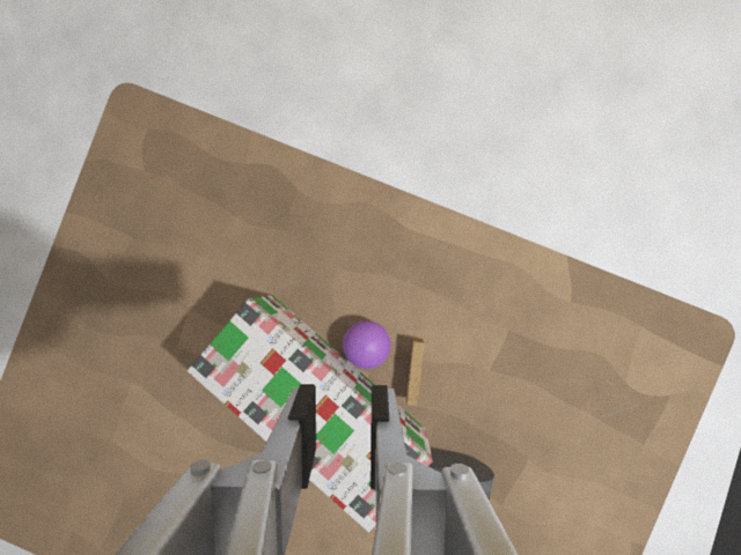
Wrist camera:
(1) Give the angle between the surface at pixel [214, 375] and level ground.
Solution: About 0 deg.
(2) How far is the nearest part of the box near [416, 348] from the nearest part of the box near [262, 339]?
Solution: About 9 mm.
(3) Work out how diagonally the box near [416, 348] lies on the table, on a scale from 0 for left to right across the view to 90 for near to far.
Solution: About 84 deg.
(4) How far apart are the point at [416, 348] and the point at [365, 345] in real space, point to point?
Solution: About 44 mm.
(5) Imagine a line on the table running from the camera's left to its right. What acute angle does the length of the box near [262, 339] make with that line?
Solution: About 41 deg.
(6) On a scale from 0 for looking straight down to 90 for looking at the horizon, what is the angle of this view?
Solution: About 3 deg.
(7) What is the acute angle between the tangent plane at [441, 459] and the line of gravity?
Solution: About 0 deg.
